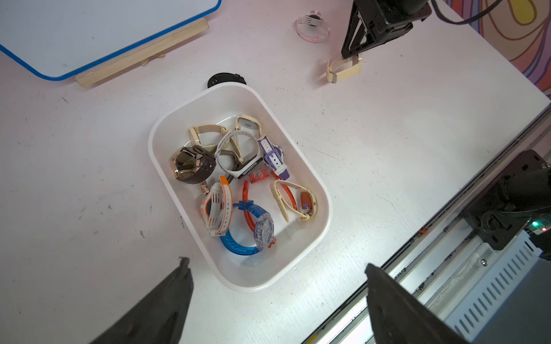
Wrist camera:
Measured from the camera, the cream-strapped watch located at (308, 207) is 28.3 centimeters away.
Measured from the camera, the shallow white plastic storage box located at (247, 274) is 24.7 centimeters away.
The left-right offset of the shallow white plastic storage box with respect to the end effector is 3.7 centimeters to the left.
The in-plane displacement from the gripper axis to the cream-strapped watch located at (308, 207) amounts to 4.8 centimeters to the right and 8.6 centimeters down.
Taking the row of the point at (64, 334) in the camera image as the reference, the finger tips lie above it.
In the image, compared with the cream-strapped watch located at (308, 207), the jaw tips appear lower.
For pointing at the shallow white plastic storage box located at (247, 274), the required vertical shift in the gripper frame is down.
